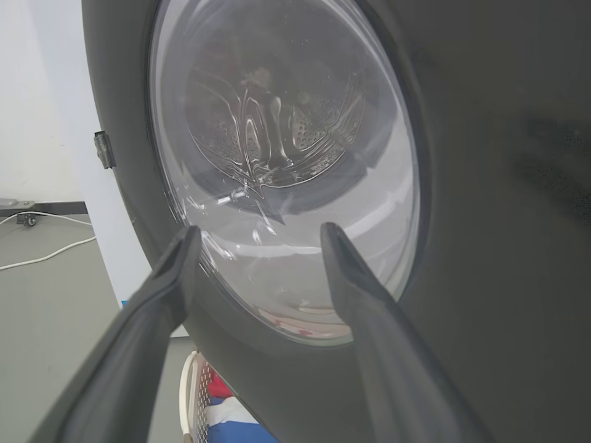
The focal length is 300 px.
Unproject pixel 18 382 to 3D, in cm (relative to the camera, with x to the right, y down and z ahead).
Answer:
(-54.4, 31.8, 54.0)

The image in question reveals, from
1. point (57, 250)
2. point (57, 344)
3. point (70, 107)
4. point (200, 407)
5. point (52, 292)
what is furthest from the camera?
point (57, 250)

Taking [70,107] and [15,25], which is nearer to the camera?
[70,107]

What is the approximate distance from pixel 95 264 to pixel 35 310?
0.613ft

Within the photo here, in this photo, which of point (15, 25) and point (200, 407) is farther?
point (15, 25)

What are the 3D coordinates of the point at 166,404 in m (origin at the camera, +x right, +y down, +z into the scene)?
(-0.232, 0.331, 0.528)

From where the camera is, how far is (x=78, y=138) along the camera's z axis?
37.6cm

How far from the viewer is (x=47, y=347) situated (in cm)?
60.8

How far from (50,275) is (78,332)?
25.7cm

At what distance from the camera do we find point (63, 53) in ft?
1.058

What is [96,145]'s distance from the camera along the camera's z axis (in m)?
0.368

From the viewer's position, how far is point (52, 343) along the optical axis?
24.35 inches

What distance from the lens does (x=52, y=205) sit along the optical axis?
100.4 cm

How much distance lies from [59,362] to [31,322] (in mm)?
160

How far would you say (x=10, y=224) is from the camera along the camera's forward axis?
0.964 m

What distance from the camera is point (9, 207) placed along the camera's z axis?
0.943 meters

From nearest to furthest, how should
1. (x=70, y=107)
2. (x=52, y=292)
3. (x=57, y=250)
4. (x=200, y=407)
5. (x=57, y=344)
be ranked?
1. (x=70, y=107)
2. (x=200, y=407)
3. (x=57, y=344)
4. (x=52, y=292)
5. (x=57, y=250)

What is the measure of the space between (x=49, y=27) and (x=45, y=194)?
2.977ft

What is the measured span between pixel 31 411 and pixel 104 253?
0.332m

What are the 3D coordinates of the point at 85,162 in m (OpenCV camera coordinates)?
(-0.293, -0.082, 0.395)

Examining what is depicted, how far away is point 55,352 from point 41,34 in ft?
2.023

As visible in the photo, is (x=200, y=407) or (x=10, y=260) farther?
(x=10, y=260)

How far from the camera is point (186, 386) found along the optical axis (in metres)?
0.403
